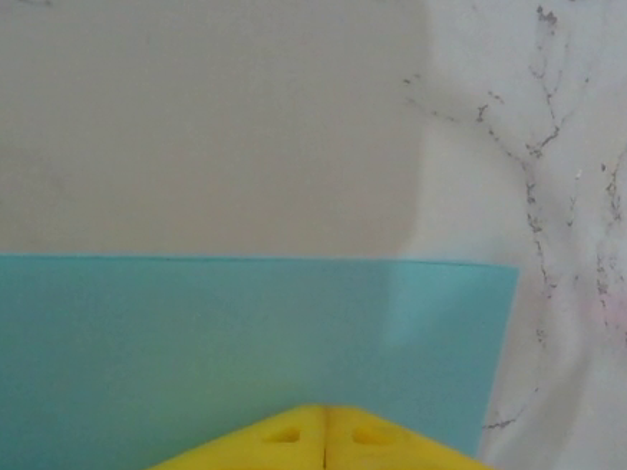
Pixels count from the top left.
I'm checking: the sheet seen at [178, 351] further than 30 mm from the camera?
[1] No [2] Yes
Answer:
2
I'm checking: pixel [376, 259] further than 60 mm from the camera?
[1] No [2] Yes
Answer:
2
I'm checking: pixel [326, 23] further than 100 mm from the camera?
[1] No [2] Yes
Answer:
1
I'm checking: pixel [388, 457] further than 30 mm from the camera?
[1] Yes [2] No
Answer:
1
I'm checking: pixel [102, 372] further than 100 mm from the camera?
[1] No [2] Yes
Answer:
1
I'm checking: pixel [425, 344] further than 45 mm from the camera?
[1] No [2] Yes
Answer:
2
